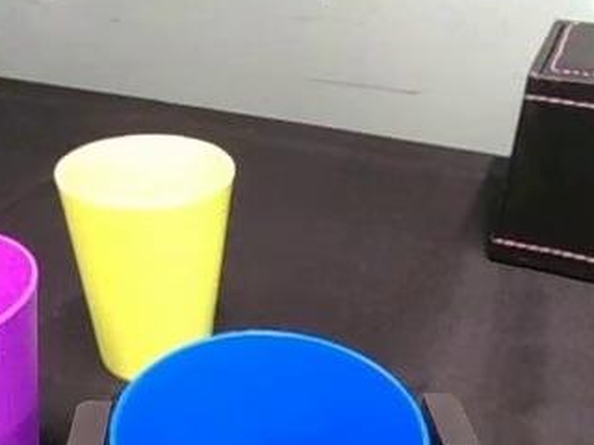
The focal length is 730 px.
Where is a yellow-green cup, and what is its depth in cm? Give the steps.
Position in the image: (149, 282)
Edges: (80, 268), (225, 230)
Size in pixels = √((225 − 80)² + (268 − 230)²) = 150 px
Real size ≈ 5.3 cm
Depth = focal length × real size / size in pixels = 730 × 5.3 / 150 = 25.8 cm
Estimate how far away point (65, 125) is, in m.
0.533
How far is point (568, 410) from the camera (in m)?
0.271
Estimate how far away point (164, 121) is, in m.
0.539
